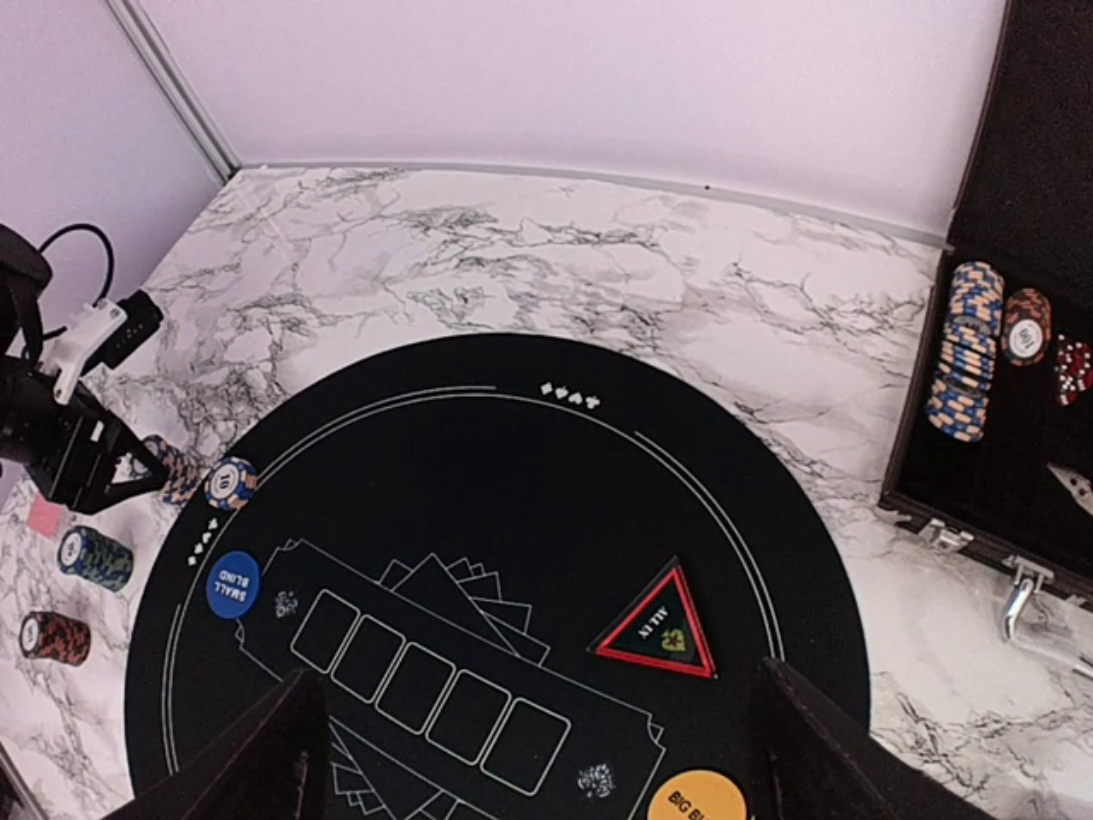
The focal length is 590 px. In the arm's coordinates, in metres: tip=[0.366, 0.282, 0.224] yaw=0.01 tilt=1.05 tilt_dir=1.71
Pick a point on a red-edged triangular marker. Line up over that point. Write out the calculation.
Red-edged triangular marker: at (658, 631)
Going straight down, the gripper lands at: (626, 729)
Offset right in the image: about 0.020 m
Offset up in the image: about 0.051 m
Image right, in the arm's axes = (cos(yaw), sin(yaw)) = (cos(0.01), sin(0.01)) = (1.000, 0.010)
Image up, in the arm's axes = (-sin(yaw), cos(yaw)) = (-0.010, 1.000)
Move = offset right * image right + offset up * image up = 0.020 * (1.000, 0.010) + 0.051 * (-0.010, 1.000) = (0.019, 0.051) m
Target = tip + move = (0.366, 0.282) + (0.019, 0.051) = (0.385, 0.333) m
Length of the move = sqrt(0.019^2 + 0.051^2) = 0.054 m
Lined up already (within 0.02 m)? 0.054 >= 0.02, so no
